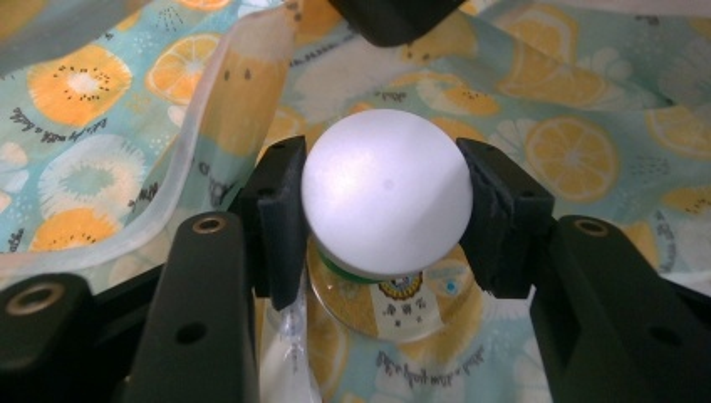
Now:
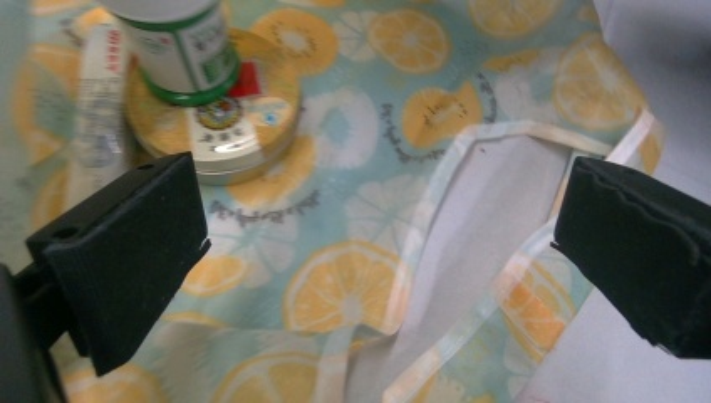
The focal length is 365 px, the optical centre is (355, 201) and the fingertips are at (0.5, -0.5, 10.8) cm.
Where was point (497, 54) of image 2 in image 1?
[682, 183]
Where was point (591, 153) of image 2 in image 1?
out of view
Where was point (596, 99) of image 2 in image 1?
out of view
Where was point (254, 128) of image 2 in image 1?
[436, 299]
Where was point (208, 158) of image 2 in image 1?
[393, 335]
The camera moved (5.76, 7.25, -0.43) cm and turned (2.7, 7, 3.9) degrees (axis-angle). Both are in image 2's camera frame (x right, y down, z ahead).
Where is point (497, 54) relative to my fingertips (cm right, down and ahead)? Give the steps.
Match in image 1: (682, 183)
Lens distortion: small
Without the rotation = (682, 183) rotated by (-2.7, -7, -3.9) degrees = (607, 182)
Parallax in y = 182 - 54 = 128 px
Pixels from centre = 182 - 201 = -19 px
Depth = (focal length × move down - pixels from centre × move ahead) / parallax = (365 × 7.25 - (-19) × (-0.43)) / 128 = (2646.25 - 8.17) / 128 = 2638.08 / 128 = 20.6 cm
Right of the camera = (x - centre x) × depth / focal length = (497 - 355) × 20.6 / 365 = 8.0 cm
Down from the camera = (y - centre y) × depth / focal length = (54 - 201) × 20.6 / 365 = -8.3 cm
From the fingertips = (right, down, depth) - fingertips = (8.0, -8.3, 20.6) - (0.5, -0.5, 10.8) = (7.5, -7.8, 9.8) cm
Would closing now pinch that exact spot? no
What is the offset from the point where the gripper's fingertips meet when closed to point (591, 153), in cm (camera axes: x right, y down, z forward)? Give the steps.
Match in image 1: out of view, so can't triangulate
Estimated depth ≈ 18.2 cm
Right of the camera = (x - centre x) × depth / focal length = (591 - 355) × 18.2 / 365 = 11.8 cm
Down from the camera = (y - centre y) × depth / focal length = (153 - 201) × 18.2 / 365 = -2.4 cm
From the fingertips = (right, down, depth) - fingertips = (11.8, -2.4, 18.2) - (0.5, -0.5, 10.8) = (11.3, -1.9, 7.4) cm
Would closing now pinch that exact spot? no
